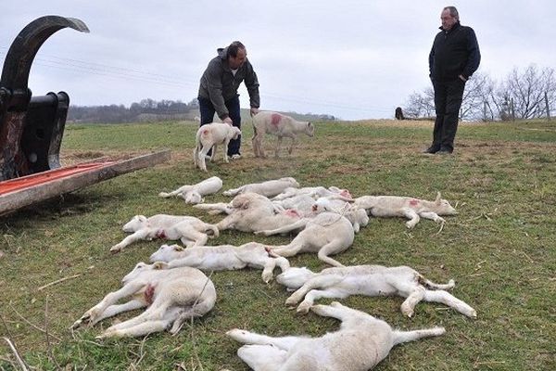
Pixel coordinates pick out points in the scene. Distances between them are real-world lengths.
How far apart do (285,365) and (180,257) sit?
6.09 ft

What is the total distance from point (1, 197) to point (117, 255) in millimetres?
1178

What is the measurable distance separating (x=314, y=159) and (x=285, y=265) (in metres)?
5.46

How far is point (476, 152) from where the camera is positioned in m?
9.69

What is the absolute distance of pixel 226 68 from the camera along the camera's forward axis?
8703 mm

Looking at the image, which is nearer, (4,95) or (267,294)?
(267,294)

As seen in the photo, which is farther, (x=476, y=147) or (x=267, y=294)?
(x=476, y=147)

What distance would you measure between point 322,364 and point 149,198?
4703 mm

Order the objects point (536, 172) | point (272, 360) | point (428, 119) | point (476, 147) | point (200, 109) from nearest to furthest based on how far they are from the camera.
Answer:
point (272, 360) < point (536, 172) < point (200, 109) < point (476, 147) < point (428, 119)

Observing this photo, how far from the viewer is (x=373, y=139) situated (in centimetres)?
1316

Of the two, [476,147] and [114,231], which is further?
[476,147]

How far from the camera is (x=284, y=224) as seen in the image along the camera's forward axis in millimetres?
5023

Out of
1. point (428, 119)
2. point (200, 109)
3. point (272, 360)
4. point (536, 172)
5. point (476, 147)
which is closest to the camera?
point (272, 360)

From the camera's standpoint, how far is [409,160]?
28.1 feet

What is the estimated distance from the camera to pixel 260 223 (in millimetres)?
5125

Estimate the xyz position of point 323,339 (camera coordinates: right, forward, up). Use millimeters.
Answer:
(221, 2705, -742)

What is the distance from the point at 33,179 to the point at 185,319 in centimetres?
376

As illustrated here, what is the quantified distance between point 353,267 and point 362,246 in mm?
964

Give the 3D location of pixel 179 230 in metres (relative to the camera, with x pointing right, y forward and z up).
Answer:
(-0.86, 4.91, -0.39)

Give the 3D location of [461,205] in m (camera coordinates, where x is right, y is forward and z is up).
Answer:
(1.95, 5.99, -0.21)

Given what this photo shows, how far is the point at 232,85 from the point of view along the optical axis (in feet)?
29.5

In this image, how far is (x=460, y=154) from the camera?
9266mm

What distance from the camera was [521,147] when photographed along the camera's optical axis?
1032 centimetres
